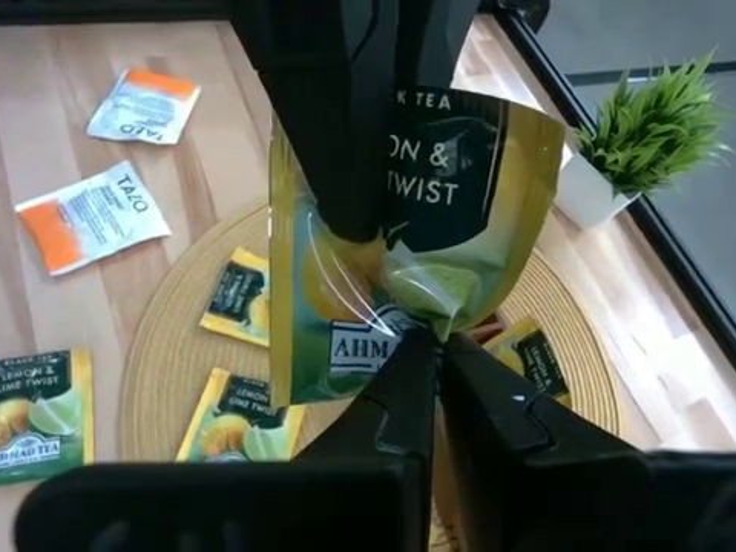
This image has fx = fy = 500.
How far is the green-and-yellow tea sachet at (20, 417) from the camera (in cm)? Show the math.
Real span ≈ 7.2 cm
Edge pixels: (12, 359), (29, 480)
Apparent span = √((29 − 12)² + (480 − 359)²) = 122 px
Distance = focal length × real span / apparent span = 500 × 7.2 / 122 = 29.5 cm
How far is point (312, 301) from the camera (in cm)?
11.1
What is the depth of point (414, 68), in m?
0.09
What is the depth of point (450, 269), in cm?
10.1
